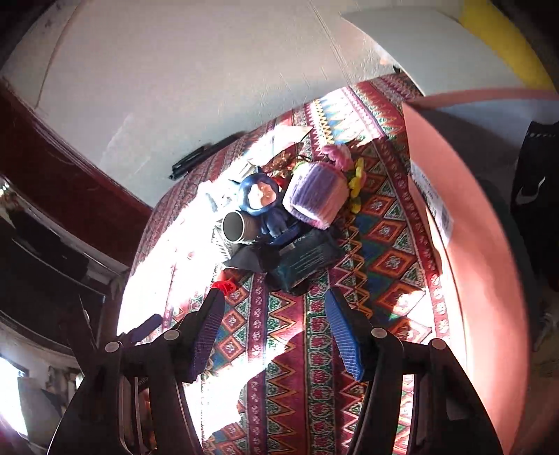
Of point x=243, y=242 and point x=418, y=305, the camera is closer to point x=418, y=305.
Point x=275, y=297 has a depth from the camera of 268 mm.
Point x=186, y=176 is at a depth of 695 mm.
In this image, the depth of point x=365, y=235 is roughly 242 mm.
